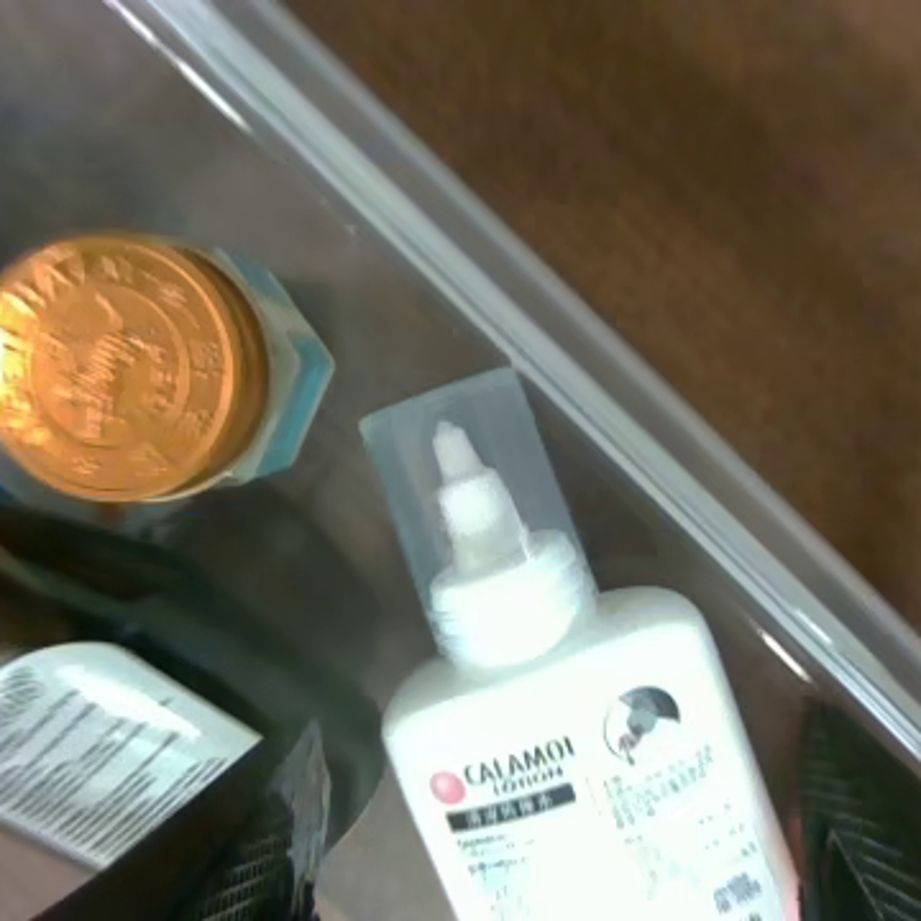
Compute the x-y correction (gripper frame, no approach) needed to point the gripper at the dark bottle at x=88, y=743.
Left 2.6 inches and down 0.8 inches
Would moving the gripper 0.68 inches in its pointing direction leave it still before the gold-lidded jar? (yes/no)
Yes
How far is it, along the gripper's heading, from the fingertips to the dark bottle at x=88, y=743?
~0.9 inches
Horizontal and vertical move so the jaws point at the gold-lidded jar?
Left 2.3 inches and up 1.3 inches
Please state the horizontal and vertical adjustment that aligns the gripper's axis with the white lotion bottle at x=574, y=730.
Right 0.3 inches and down 1.1 inches
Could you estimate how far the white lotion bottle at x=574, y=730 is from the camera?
~5.4 inches
